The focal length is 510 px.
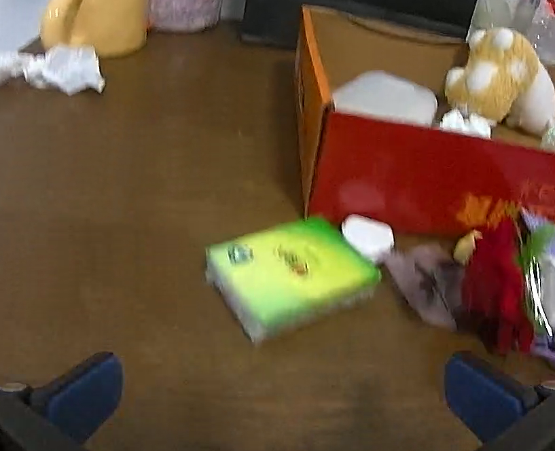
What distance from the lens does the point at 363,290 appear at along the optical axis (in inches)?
9.16

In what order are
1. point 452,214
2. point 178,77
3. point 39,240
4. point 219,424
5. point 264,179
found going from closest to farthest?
point 219,424, point 39,240, point 452,214, point 264,179, point 178,77

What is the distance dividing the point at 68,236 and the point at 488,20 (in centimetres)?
60.0

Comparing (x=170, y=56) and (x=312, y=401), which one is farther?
(x=170, y=56)

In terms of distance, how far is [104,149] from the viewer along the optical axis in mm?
328

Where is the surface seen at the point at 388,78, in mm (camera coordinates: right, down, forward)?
(86, -114, 375)

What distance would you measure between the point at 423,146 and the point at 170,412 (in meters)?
0.18

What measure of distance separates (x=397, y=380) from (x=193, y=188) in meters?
0.17

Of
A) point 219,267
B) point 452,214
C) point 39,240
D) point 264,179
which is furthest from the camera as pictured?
point 264,179

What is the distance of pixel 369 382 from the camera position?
207 mm

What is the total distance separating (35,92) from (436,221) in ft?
1.09

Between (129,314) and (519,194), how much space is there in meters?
0.22

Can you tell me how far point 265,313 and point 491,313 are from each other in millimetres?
101

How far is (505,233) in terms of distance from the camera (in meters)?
0.22

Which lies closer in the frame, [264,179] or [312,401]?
[312,401]

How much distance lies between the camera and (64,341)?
0.20 meters

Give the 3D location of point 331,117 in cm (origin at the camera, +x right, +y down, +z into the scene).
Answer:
(2.6, -5.3, 24.5)

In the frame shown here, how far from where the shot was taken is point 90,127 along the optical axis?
349 mm

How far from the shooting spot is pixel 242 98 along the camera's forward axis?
420mm

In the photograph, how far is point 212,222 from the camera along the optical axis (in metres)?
0.28

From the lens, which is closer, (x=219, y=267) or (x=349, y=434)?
(x=349, y=434)

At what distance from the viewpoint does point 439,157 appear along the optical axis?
0.26m

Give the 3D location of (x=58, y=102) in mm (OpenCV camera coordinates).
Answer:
(-177, -99, 375)
